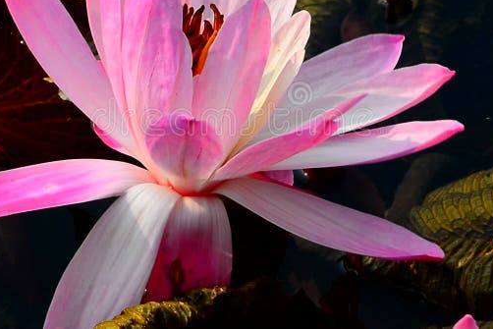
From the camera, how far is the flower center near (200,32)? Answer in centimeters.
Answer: Estimated at 35.4 cm.
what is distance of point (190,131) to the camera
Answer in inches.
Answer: Approximately 12.1 in.
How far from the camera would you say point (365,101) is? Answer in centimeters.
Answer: Close to 35.0 cm.
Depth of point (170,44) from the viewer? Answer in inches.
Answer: Maybe 12.1 in.
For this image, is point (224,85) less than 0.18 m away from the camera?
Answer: no
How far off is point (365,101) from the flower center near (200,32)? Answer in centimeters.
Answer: Roughly 5.5 cm.
